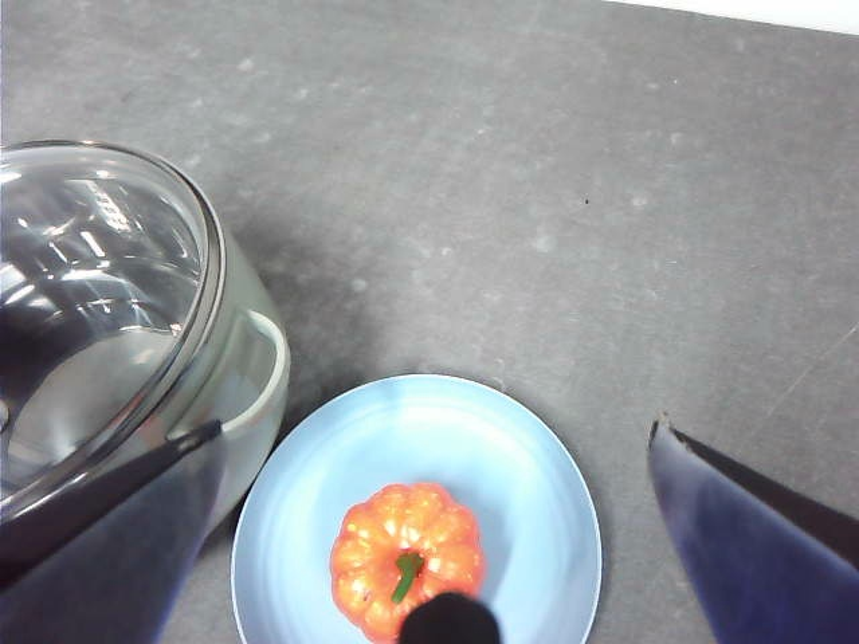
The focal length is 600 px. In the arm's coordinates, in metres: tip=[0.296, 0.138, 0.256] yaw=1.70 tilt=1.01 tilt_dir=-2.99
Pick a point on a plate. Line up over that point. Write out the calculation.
Plate: pixel (536, 497)
Spot straight below the gripper: (446, 613)
Error right in the picture ≈ 0.053 m
Error up in the picture ≈ 0.071 m
Picture right, in the arm's axes = (cos(yaw), sin(yaw)) = (cos(1.70), sin(1.70)) = (-0.129, 0.992)
Picture up, in the arm's axes = (-sin(yaw), cos(yaw)) = (-0.992, -0.129)
Move = error right · picture right + error up · picture up = 0.053 · (-0.129, 0.992) + 0.071 · (-0.992, -0.129) = (-0.077, 0.043) m
New position = tip + move = (0.296, 0.138) + (-0.077, 0.043) = (0.219, 0.181) m
Length of the move = √((-0.077)² + 0.043²) = 0.088 m
Lined up to begin with (within 0.02 m)? 0.088 ≥ 0.02, so no
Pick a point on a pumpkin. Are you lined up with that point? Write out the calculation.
Pumpkin: pixel (401, 538)
Spot straight below the gripper: (446, 613)
Error right in the picture ≈ -0.022 m
Error up in the picture ≈ 0.032 m
Picture right, in the arm's axes = (cos(yaw), sin(yaw)) = (cos(1.70), sin(1.70)) = (-0.129, 0.992)
Picture up, in the arm's axes = (-sin(yaw), cos(yaw)) = (-0.992, -0.129)
Move = error right · picture right + error up · picture up = -0.022 · (-0.129, 0.992) + 0.032 · (-0.992, -0.129) = (-0.029, -0.026) m
New position = tip + move = (0.296, 0.138) + (-0.029, -0.026) = (0.267, 0.112) m
Length of the move = √((-0.029)² + (-0.026)²) = 0.039 m
Lined up (within 0.02 m)? 0.039 ≥ 0.02, so no
